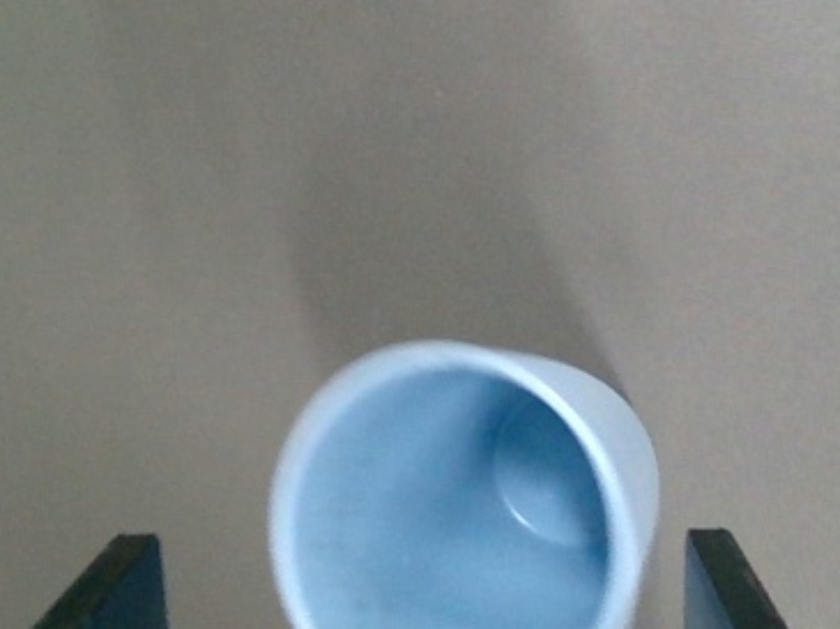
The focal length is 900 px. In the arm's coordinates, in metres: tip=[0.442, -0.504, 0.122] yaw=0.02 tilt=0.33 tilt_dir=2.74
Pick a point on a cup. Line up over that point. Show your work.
Cup: at (468, 489)
Going straight down, the gripper lands at: (555, 474)
Error right in the image ~ -0.023 m
Error up in the image ~ -0.003 m
Image right, in the arm's axes = (cos(yaw), sin(yaw)) = (cos(0.02), sin(0.02)) = (1.000, 0.020)
Image up, in the arm's axes = (-sin(yaw), cos(yaw)) = (-0.020, 1.000)
Move = error right * image right + error up * image up = -0.023 * (1.000, 0.020) + (-0.003) * (-0.020, 1.000) = (-0.023, -0.003) m
Target = tip + move = (0.442, -0.504) + (-0.023, -0.003) = (0.419, -0.507) m
Distance to move = sqrt((-0.023)**2 + (-0.003)**2) = 0.023 m
Lined up to begin with (within 0.02 m)? 0.023 >= 0.02, so no
